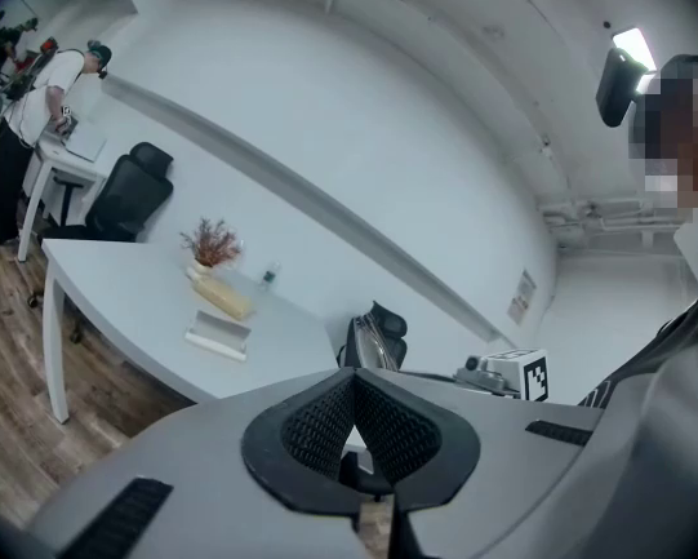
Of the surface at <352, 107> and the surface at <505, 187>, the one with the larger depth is the surface at <505, 187>.
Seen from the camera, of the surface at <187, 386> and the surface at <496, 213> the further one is the surface at <496, 213>.
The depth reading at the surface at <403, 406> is 7 cm.
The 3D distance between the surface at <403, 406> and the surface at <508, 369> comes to 18 cm.
